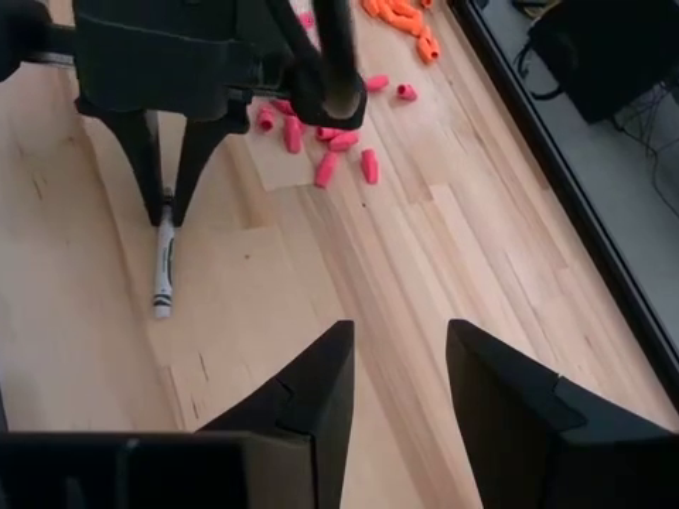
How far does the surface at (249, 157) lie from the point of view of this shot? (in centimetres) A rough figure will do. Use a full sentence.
The surface at (249, 157) has a depth from the camera of 31 cm.
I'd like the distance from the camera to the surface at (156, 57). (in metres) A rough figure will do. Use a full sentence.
The distance from the camera to the surface at (156, 57) is 0.16 m.
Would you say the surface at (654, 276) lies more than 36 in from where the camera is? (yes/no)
yes
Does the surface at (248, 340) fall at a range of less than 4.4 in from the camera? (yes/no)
no
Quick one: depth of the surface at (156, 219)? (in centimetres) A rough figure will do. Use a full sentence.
The distance between the lens and the surface at (156, 219) is 27 cm.
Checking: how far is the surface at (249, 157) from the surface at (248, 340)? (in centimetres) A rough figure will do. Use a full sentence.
The 3D distance between the surface at (249, 157) and the surface at (248, 340) comes to 13 cm.
